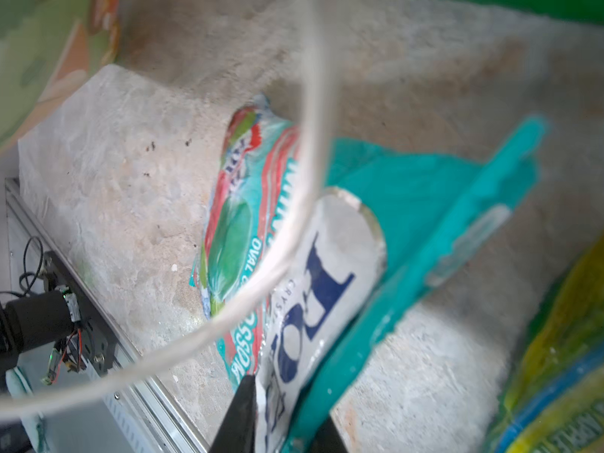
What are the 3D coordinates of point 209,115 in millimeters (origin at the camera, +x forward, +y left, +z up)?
(182, 68, 74)

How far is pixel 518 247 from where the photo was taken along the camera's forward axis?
0.11m

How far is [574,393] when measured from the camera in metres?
0.09

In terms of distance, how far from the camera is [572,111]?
0.342ft

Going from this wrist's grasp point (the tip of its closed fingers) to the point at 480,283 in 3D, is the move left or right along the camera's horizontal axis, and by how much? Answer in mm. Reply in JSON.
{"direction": "right", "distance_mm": 89}

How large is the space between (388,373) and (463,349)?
0.128 feet

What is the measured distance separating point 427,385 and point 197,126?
212mm

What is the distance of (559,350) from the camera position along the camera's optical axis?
0.09 meters

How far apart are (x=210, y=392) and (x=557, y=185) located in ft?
0.85

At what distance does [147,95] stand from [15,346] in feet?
0.99

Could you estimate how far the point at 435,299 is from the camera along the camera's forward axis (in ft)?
0.42

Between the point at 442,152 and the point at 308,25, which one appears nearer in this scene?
the point at 442,152

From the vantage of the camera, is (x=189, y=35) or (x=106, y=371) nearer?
(x=189, y=35)

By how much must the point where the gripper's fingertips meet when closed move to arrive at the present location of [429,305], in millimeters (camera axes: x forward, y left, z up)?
(39, -72, 20)

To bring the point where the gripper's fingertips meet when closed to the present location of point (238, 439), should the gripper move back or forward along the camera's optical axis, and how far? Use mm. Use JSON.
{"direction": "back", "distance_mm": 32}

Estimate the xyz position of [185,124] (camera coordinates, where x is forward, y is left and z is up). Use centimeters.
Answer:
(19.4, 9.2, 7.4)

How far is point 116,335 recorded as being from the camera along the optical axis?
280 millimetres

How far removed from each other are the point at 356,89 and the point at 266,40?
65 millimetres

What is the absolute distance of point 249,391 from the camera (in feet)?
0.25

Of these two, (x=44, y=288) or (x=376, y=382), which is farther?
(x=44, y=288)

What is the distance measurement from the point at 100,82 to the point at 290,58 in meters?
0.23

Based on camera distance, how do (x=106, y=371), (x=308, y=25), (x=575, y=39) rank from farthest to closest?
(x=106, y=371)
(x=308, y=25)
(x=575, y=39)

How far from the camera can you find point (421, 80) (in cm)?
12.3

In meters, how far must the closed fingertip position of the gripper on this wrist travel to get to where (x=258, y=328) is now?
0.03

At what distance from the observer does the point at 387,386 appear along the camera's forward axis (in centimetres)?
14.2

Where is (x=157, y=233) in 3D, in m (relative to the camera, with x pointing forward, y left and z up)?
(0.226, 0.138, -0.007)

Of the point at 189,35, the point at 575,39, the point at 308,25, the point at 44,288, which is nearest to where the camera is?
the point at 575,39
